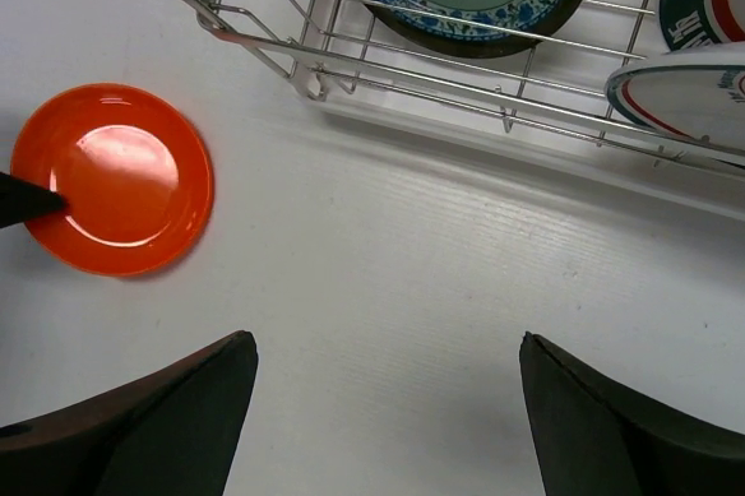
If a marble started at the orange plate at column 109, row 147 and rolled straight toward the right edge of the photo, would it cross the photo's centre line?

Yes.

If an object sitting exactly at the photo's centre swapped places with the blue-patterned plate at column 533, row 4, which way would the blue-patterned plate at column 533, row 4 move, right or left?

Left.

